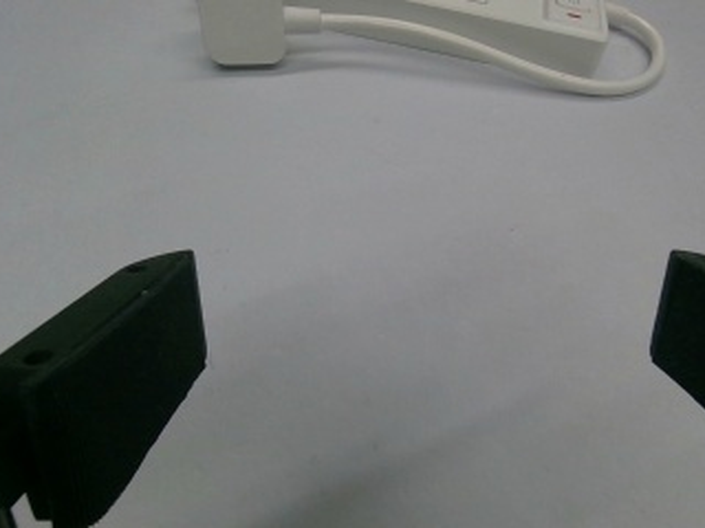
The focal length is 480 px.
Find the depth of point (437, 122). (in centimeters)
It's 21.7 cm away.
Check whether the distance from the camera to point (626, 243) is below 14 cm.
No.
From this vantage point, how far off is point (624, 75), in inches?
9.6 in, roughly.
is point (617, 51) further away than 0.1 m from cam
Yes.
